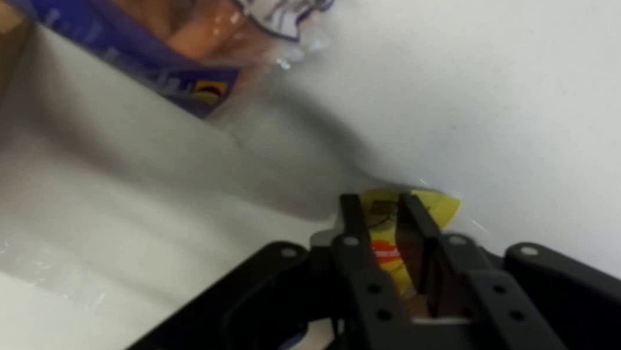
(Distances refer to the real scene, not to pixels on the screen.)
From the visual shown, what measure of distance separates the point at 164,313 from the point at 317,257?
0.431ft

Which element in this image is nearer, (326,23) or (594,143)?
(326,23)

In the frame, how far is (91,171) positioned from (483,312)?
0.478ft

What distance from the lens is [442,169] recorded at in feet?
0.544

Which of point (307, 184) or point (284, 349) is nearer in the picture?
point (284, 349)

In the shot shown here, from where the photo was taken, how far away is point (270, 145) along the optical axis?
0.159 m

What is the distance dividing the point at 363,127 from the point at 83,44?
0.091m

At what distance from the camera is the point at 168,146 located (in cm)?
15.8

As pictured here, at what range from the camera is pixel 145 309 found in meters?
0.218

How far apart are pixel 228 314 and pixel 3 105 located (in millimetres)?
117

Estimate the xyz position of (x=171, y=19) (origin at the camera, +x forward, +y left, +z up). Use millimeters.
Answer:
(100, 33, 36)

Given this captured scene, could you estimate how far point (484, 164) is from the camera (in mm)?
164

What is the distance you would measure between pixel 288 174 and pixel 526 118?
3.44 inches

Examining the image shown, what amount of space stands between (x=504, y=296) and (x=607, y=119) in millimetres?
95

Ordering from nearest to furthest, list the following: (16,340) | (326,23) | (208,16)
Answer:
(208,16) → (326,23) → (16,340)

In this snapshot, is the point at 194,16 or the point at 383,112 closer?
the point at 194,16

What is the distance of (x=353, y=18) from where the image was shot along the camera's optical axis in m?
0.131

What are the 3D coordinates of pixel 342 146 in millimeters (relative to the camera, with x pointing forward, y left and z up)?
(159, -12, 11)

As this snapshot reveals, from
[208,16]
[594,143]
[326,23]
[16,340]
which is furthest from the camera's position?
[16,340]

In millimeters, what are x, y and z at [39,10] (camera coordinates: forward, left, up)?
(99, 63, 38)

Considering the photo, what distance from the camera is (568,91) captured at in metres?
0.146

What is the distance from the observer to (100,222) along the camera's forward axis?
0.181m

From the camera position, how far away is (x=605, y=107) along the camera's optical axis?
149 millimetres
